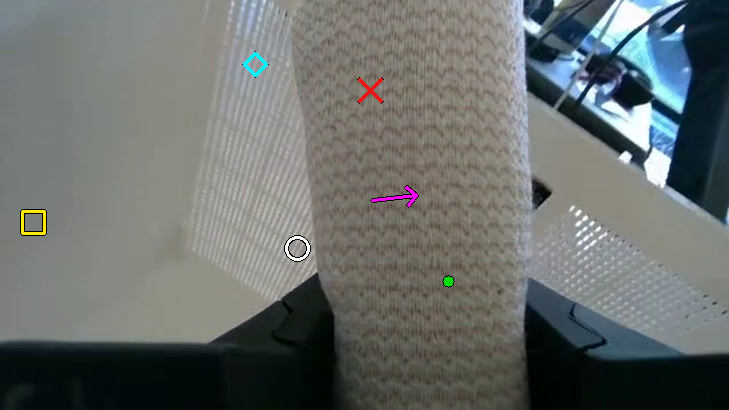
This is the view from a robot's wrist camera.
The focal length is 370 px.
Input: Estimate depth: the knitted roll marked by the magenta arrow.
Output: 7 cm
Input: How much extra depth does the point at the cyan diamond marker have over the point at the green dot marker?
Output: 12 cm
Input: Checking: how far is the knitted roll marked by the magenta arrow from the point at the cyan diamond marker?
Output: 16 cm
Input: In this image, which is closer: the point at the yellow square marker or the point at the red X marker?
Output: the point at the red X marker
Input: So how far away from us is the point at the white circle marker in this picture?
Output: 24 cm
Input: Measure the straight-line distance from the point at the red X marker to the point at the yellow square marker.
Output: 18 cm
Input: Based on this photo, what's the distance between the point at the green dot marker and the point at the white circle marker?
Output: 19 cm
